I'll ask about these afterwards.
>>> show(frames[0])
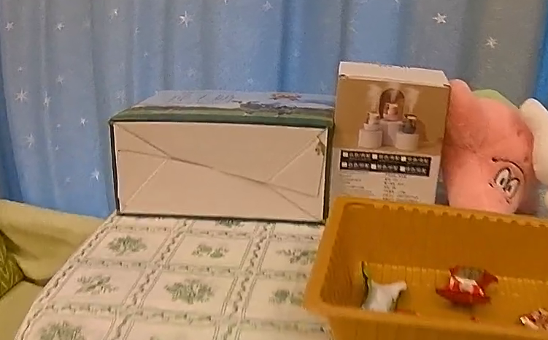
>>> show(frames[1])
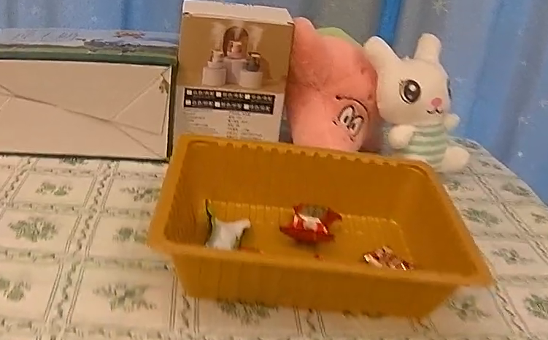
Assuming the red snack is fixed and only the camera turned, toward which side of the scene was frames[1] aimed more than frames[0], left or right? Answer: right
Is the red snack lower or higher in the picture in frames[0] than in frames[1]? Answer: lower
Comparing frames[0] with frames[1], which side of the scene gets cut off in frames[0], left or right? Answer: right
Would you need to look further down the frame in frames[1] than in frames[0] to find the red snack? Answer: no
